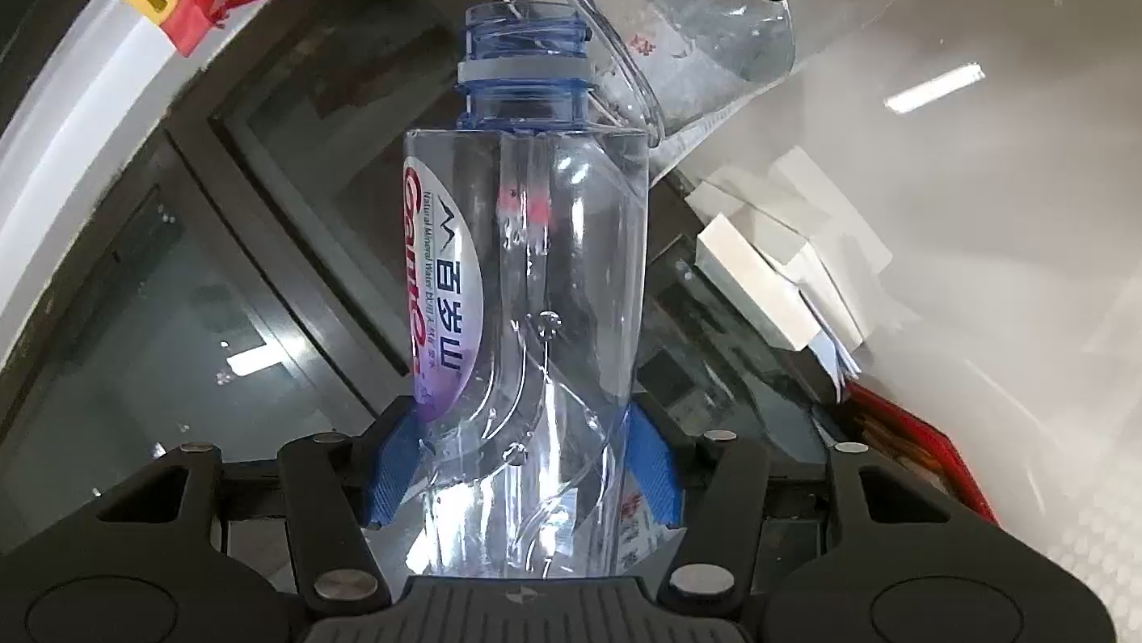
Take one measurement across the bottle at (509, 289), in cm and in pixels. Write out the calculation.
Actual size ~ 5.1 cm
Opposite edges: (408, 289), (642, 289)
Size in pixels = 642 - 408 = 234 px
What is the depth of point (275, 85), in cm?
89.6
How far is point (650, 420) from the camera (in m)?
0.131
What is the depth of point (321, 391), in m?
0.890
